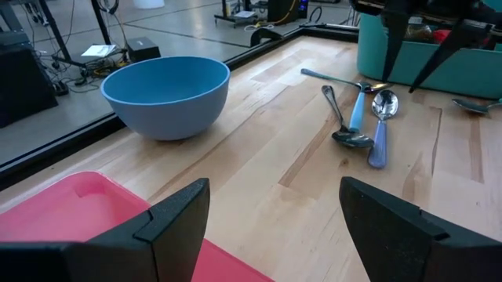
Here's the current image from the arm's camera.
The distance separating the blue bowl seen at (165,93) from the fingertips is 12.2 inches.
